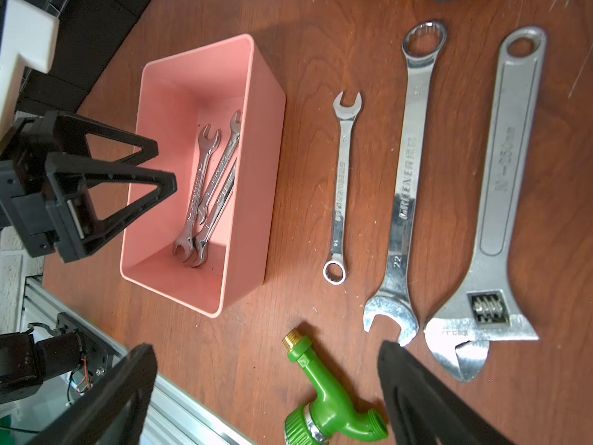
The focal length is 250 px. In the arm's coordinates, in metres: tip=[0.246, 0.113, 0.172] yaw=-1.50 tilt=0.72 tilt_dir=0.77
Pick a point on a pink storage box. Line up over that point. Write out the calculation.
Pink storage box: at (196, 85)
Going straight down, the gripper lands at: (358, 286)
Gap right in the image: about -0.183 m
Gap up in the image: about 0.215 m
Image right, in the arm's axes = (cos(yaw), sin(yaw)) = (cos(-1.50), sin(-1.50)) = (0.071, -0.997)
Image up, in the arm's axes = (-sin(yaw), cos(yaw)) = (0.997, 0.071)
Move = gap right * image right + gap up * image up = -0.183 * (0.071, -0.997) + 0.215 * (0.997, 0.071) = (0.201, 0.198) m
Goal = tip + move = (0.246, 0.113) + (0.201, 0.198) = (0.447, 0.311) m
Length of the move = sqrt(0.201^2 + 0.198^2) = 0.282 m
Lined up to begin with (within 0.02 m)? 0.282 >= 0.02, so no
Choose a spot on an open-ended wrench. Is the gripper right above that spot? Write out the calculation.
Open-ended wrench: at (206, 143)
Going straight down, the gripper lands at: (358, 286)
Gap right in the image: about -0.193 m
Gap up in the image: about 0.157 m
Image right, in the arm's axes = (cos(yaw), sin(yaw)) = (cos(-1.50), sin(-1.50)) = (0.071, -0.997)
Image up, in the arm's axes = (-sin(yaw), cos(yaw)) = (0.997, 0.071)
Move = gap right * image right + gap up * image up = -0.193 * (0.071, -0.997) + 0.157 * (0.997, 0.071) = (0.143, 0.204) m
Goal = tip + move = (0.246, 0.113) + (0.143, 0.204) = (0.389, 0.317) m
Length of the move = sqrt(0.143^2 + 0.204^2) = 0.249 m
Lined up (within 0.02 m)? 0.249 >= 0.02, so no
